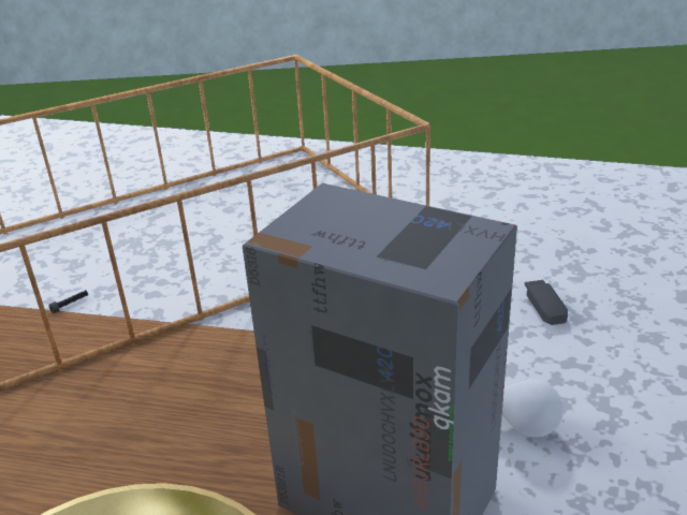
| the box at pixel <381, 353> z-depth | 30 centimeters |
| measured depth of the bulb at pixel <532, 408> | 41 centimeters |
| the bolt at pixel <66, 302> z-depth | 55 centimeters |
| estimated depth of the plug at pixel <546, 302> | 52 centimeters |
